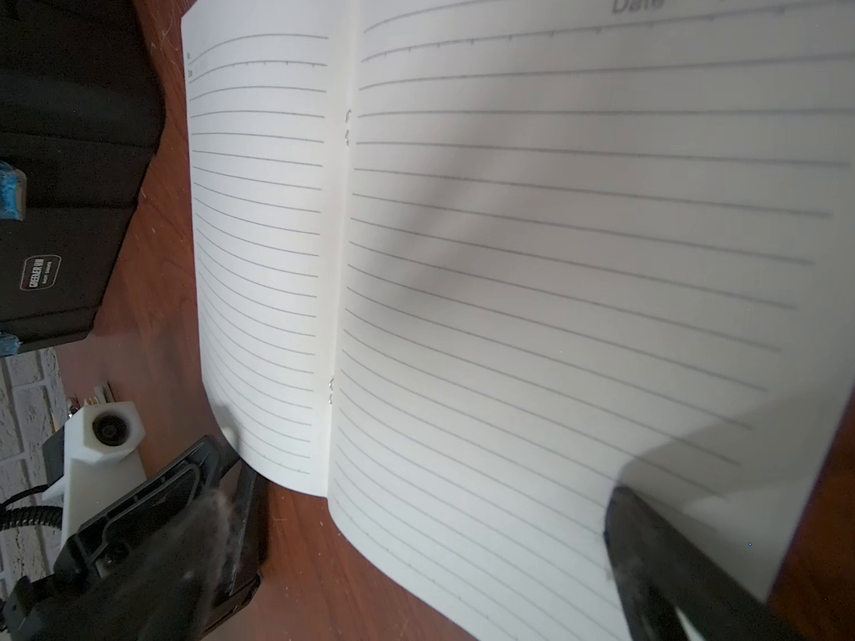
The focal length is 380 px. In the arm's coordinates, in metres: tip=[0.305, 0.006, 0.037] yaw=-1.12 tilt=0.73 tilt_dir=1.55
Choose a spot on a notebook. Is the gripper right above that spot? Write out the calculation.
Notebook: at (562, 198)
Where the gripper would land: (479, 459)
Gap right in the image ≈ 0.021 m
Gap up in the image ≈ 0.073 m
Image right, in the arm's axes = (cos(yaw), sin(yaw)) = (cos(-1.12), sin(-1.12)) = (0.436, -0.900)
Image up, in the arm's axes = (-sin(yaw), cos(yaw)) = (0.900, 0.436)
Move = gap right × image right + gap up × image up = 0.021 × (0.436, -0.900) + 0.073 × (0.900, 0.436) = (0.075, 0.013) m
Goal = tip + move = (0.305, 0.006) + (0.075, 0.013) = (0.380, 0.019) m
Distance to move = √(0.075² + 0.013²) = 0.076 m
Lined up (within 0.02 m)? 0.076 ≥ 0.02, so no
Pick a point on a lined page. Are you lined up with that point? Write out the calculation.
Lined page: at (269, 29)
Where the gripper would land: (479, 459)
Gap right in the image ≈ -0.095 m
Gap up in the image ≈ 0.138 m
Image right, in the arm's axes = (cos(yaw), sin(yaw)) = (cos(-1.12), sin(-1.12)) = (0.436, -0.900)
Image up, in the arm's axes = (-sin(yaw), cos(yaw)) = (0.900, 0.436)
Move = gap right × image right + gap up × image up = -0.095 × (0.436, -0.900) + 0.138 × (0.900, 0.436) = (0.083, 0.146) m
Goal = tip + move = (0.305, 0.006) + (0.083, 0.146) = (0.388, 0.152) m
Distance to move = √(0.083² + 0.146²) = 0.168 m
Lined up (within 0.02 m)? 0.168 ≥ 0.02, so no
